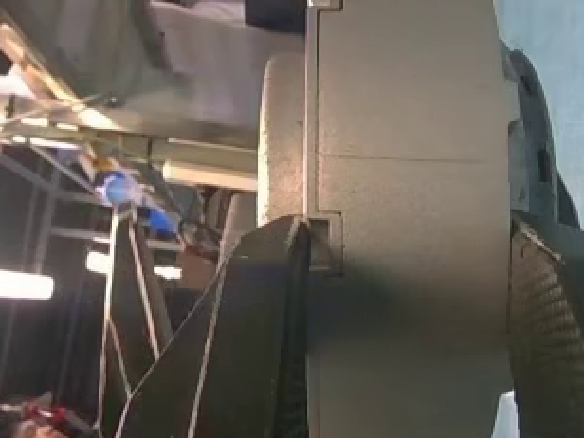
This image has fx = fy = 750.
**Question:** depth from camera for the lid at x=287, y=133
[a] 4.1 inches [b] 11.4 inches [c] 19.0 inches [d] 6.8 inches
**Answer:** [a]

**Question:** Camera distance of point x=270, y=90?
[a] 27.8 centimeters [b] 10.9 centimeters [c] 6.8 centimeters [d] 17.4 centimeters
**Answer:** [b]

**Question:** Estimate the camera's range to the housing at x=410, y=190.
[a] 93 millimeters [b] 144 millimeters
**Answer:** [a]

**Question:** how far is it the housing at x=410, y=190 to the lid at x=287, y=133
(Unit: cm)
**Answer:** 2.1 centimeters.

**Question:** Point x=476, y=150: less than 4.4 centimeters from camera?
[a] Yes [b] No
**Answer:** [b]

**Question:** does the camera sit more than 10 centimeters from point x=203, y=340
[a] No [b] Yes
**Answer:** [a]

